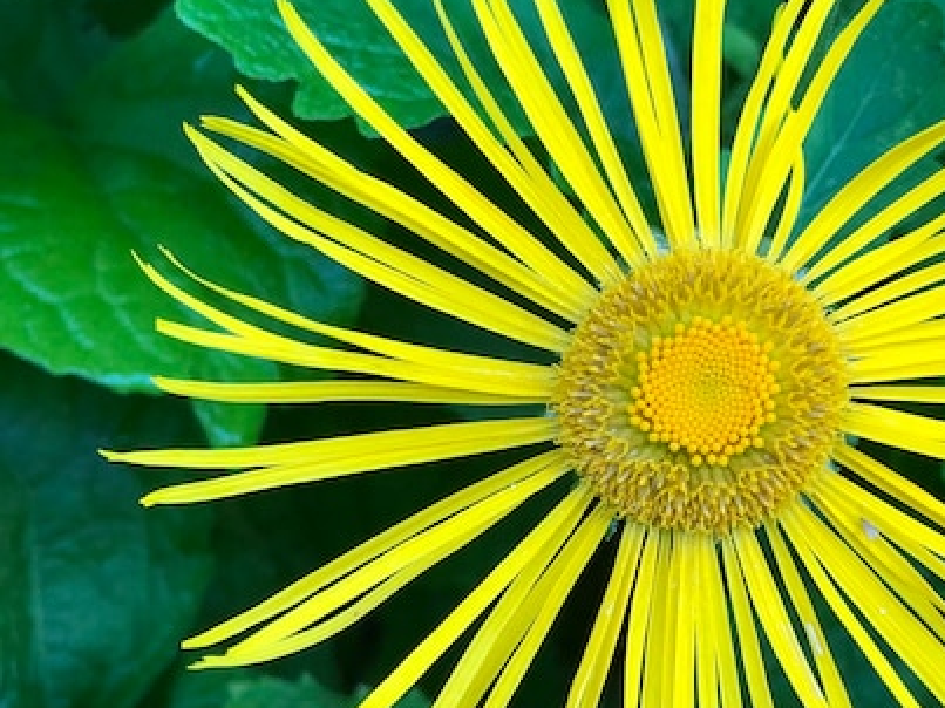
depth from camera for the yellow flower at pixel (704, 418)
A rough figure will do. about 28 cm
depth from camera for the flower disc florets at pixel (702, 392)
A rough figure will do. about 28 cm
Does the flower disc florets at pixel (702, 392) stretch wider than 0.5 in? yep
